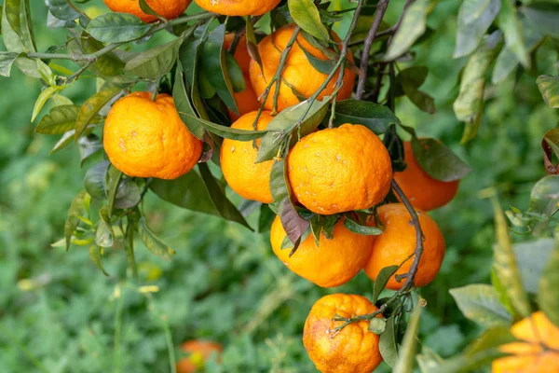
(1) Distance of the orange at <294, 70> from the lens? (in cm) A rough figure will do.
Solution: Estimated at 68 cm.
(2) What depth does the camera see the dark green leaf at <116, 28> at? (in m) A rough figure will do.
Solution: Roughly 0.68 m.
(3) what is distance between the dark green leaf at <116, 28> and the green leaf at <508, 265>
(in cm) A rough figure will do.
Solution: Around 33 cm, point to point.
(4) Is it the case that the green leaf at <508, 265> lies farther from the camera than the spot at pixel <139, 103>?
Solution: No.
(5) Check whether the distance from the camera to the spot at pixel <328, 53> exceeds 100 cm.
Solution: No.
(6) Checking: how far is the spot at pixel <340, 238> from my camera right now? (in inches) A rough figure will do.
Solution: 27 in.
